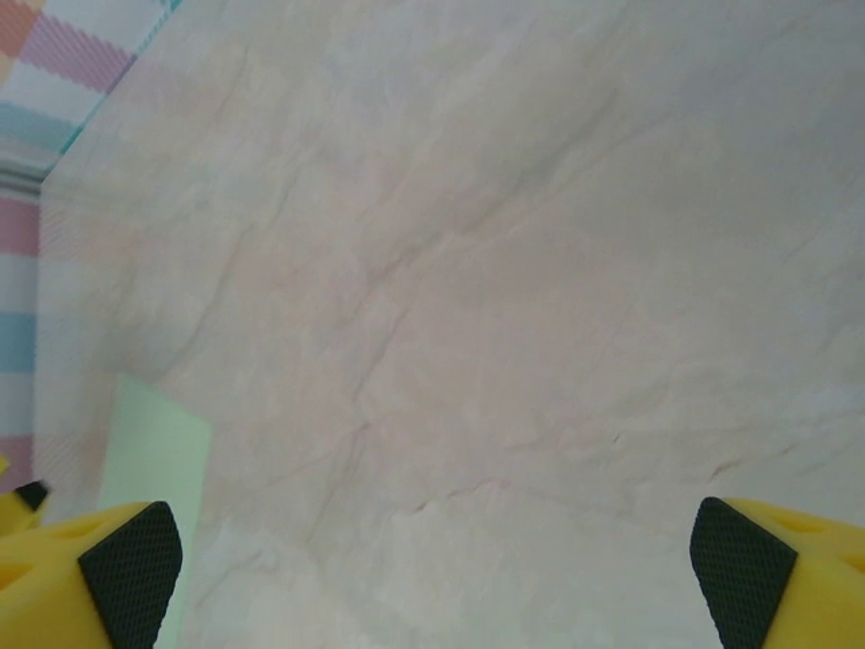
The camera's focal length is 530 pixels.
[request] Along the approach vector, what's the offset from the TCP to the partly pale-green paper sheet @ [160, 442]? I need it in cm.
[reply] 29.3 centimeters
[request] Sideways distance, fingertips to the partly pale-green paper sheet @ [160, 442]? I need it in cm.
[reply] left by 23.1 centimeters
